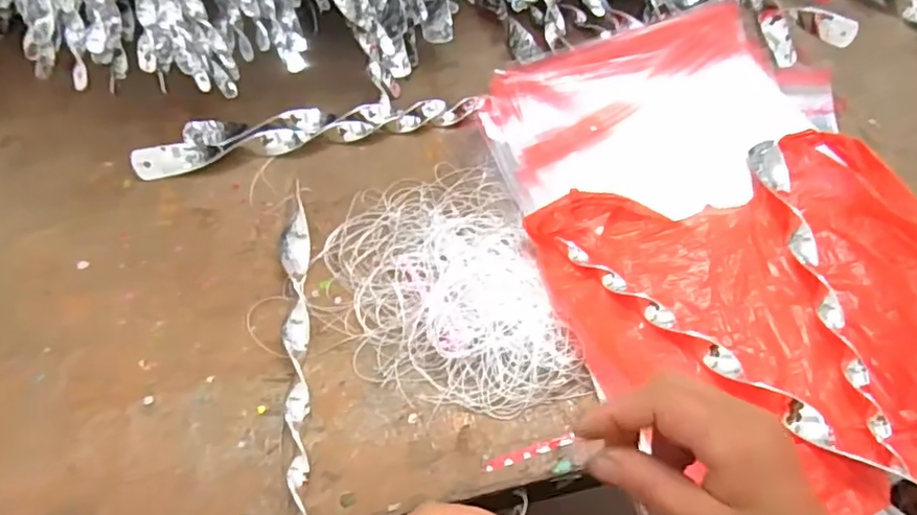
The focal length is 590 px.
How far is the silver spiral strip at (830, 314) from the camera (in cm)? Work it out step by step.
Endpoints: (775, 140), (837, 453)
Actual size ≈ 23.5 cm
Size in pixels = √((837 - 775)² + (453 - 140)²) = 319 px
Depth = focal length · actual size / size in pixels = 590 · 23.5 / 319 = 43.5 cm
